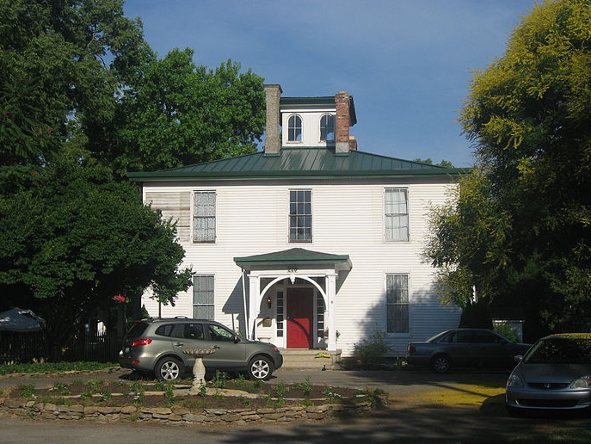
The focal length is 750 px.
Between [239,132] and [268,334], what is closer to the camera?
[268,334]

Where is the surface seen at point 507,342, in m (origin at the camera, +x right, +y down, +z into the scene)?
(6.91, 3.92, 24.59)

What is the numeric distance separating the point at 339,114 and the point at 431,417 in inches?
827

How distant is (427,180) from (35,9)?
2146cm

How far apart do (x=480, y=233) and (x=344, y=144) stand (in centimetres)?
1496

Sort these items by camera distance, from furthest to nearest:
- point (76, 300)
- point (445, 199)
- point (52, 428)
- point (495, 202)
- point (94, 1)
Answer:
1. point (94, 1)
2. point (445, 199)
3. point (76, 300)
4. point (495, 202)
5. point (52, 428)

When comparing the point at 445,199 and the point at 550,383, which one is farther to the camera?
the point at 445,199

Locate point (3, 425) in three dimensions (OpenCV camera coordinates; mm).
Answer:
(-5152, 3594, 13244)

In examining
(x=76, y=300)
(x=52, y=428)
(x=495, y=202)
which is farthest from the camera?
(x=76, y=300)

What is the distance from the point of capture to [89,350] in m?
27.9

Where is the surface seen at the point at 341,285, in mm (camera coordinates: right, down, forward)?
(1793, 2488, 29606)

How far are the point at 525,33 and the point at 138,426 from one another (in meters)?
13.0

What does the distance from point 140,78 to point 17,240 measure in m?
25.2

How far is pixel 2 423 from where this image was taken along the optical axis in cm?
1345

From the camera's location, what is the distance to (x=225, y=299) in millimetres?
29675

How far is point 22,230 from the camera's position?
21358mm

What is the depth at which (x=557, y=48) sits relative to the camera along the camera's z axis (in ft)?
58.1

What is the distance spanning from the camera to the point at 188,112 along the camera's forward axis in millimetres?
44646

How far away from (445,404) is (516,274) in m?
11.2

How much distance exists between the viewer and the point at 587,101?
14.9m

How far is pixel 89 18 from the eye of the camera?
42.0 metres

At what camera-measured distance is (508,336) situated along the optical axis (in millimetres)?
28110

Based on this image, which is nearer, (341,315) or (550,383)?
(550,383)
